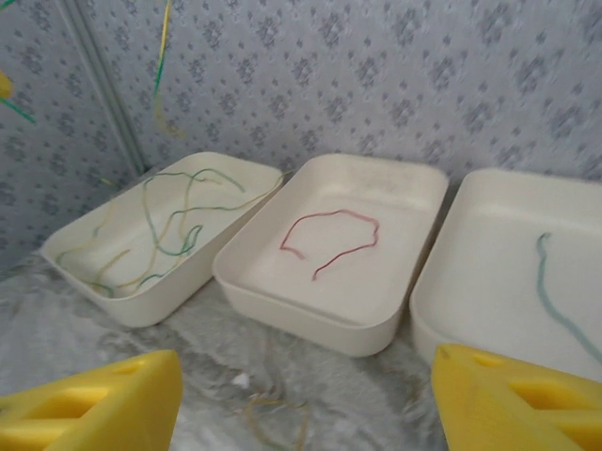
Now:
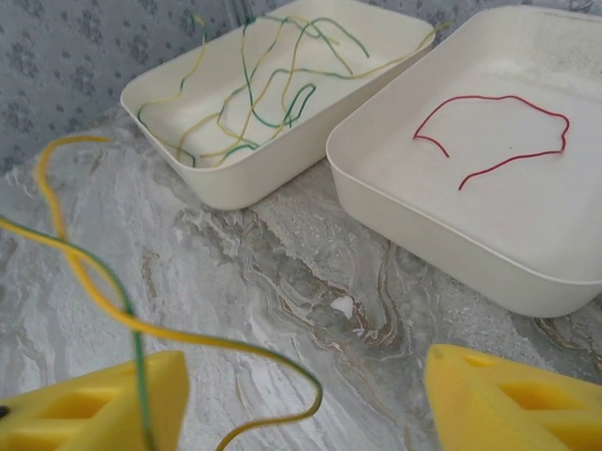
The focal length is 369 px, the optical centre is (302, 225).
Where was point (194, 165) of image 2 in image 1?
[111, 296]
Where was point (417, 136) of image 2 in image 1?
[282, 247]
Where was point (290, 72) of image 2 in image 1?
[184, 212]
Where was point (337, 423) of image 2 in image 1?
out of view
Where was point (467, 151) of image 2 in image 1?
[316, 253]
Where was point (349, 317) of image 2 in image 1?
[246, 387]
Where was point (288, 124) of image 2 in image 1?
[186, 252]
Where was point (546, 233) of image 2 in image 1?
[369, 300]
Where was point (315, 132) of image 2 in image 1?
[206, 257]
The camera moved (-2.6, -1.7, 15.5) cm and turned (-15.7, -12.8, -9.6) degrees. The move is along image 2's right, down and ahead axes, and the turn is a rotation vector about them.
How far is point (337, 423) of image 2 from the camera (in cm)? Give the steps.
Match in image 1: out of view, so can't triangulate
Estimated depth ≈ 26.8 cm
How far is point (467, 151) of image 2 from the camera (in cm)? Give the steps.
Match in image 1: (316, 253)
Lens distortion: small
With the camera's turn undone = (316, 253) rotated by (15.7, 12.8, 9.6) degrees = (405, 159)
Parallax in x = 405 − 467 = -62 px
Pixels from centre = 405 − 302 = 103 px
Depth = (focal length × move right − pixels from centre × move ahead) / parallax = (369 × (-2.6) − 103 × 15.5) / (-62) = (-959.4 − 1596.5) / (-62) = -2555.9 / (-62) = 41.2 cm
